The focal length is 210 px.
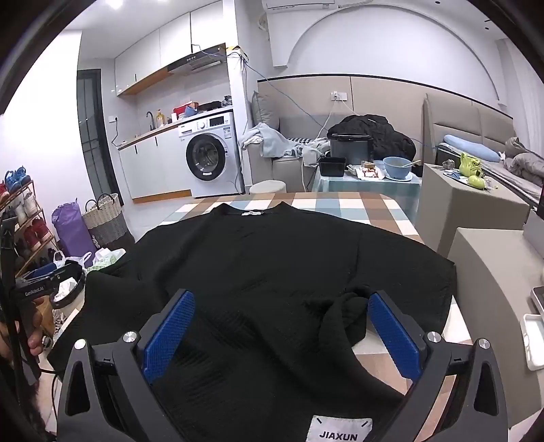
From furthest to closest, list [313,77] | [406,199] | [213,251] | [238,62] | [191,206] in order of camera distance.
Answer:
[313,77]
[238,62]
[406,199]
[191,206]
[213,251]

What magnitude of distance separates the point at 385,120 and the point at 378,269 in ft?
6.532

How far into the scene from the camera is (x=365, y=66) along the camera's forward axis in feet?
5.693

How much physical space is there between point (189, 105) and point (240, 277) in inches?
104.62

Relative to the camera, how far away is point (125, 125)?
82.58 inches

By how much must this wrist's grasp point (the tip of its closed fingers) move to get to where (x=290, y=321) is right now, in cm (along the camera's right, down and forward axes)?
(1.0, 5.4, 7.0)

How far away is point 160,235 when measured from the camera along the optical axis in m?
0.449

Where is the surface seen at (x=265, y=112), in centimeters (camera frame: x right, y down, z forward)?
(-14.5, -120.0, 180.0)

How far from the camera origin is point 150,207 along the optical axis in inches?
86.19

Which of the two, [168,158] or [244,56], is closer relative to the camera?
[244,56]

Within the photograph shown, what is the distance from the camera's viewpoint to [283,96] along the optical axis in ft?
6.716

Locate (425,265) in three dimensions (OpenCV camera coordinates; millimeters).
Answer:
(229, 50, 266)

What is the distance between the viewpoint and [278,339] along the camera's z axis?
175mm

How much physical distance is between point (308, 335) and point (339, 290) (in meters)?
0.086

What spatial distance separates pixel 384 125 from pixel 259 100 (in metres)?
1.192

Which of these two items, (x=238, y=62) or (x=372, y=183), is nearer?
(x=372, y=183)

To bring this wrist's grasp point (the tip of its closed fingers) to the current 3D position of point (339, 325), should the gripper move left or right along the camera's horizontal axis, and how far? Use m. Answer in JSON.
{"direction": "right", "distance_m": 0.048}

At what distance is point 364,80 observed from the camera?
1.823 metres

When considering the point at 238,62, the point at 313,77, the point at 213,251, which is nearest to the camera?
the point at 213,251

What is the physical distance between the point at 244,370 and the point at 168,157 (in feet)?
8.228

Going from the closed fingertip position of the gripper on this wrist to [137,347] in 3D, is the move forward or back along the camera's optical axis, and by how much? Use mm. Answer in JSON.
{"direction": "back", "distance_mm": 73}

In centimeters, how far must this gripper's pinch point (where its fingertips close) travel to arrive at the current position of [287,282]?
15.0

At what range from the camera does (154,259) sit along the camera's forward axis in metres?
0.358

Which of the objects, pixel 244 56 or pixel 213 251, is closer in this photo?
pixel 213 251

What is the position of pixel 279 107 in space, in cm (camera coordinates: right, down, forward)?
(-0.1, -147.0, 210.2)

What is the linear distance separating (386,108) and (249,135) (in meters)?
1.729

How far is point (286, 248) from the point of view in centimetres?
35.5
